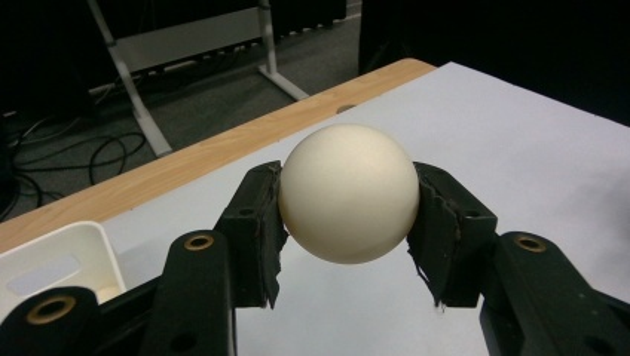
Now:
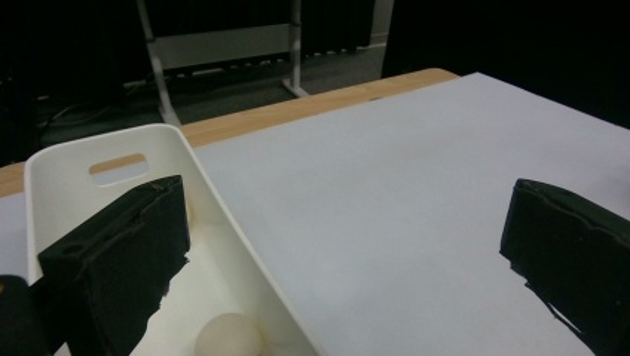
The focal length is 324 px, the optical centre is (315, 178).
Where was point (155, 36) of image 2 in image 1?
[115, 38]
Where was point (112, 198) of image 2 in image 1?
hidden
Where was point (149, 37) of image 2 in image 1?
[109, 41]
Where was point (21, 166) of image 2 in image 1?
out of view
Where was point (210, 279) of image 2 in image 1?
out of view
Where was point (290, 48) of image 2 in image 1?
[262, 33]
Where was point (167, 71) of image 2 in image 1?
[135, 73]
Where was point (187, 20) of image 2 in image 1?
[148, 15]
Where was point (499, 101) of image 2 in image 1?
[475, 97]
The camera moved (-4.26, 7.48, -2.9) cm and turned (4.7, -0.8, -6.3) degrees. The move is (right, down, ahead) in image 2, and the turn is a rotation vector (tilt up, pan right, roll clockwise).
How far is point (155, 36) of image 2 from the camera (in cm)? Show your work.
Match in image 1: (115, 38)
Lens distortion: small
With the camera's turn undone = (115, 38) rotated by (-4.7, 0.8, 6.3) degrees = (142, 50)
Disparity in y = 50 - 36 = 14 px
Pixels from centre = 50 - 178 = -128 px
Depth = (focal length × move down - pixels from centre × move ahead) / disparity = (324 × 7.48 - (-128) × (-2.9)) / 14 = (2423.52 - 371.2) / 14 = 2052.32 / 14 = 146.6 cm
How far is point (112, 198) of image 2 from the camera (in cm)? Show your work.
Match in image 1: hidden, so can't triangulate
Depth ≈ 26.3 cm
